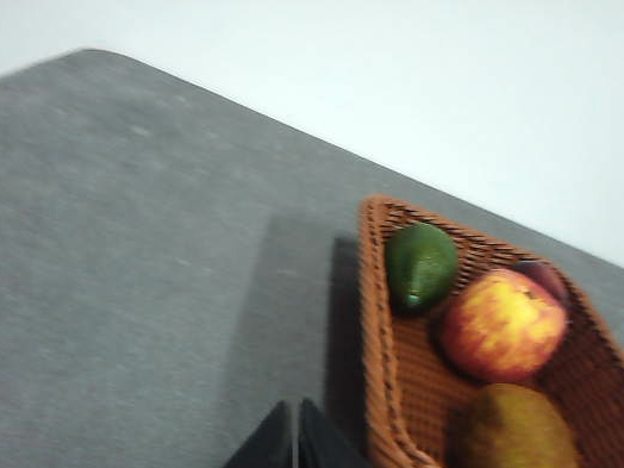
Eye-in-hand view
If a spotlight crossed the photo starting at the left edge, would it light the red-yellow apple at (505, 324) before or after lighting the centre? after
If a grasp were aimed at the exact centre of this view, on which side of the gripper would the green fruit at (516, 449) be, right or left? right
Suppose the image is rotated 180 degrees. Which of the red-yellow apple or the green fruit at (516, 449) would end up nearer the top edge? the green fruit
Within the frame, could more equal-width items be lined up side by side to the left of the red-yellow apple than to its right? yes
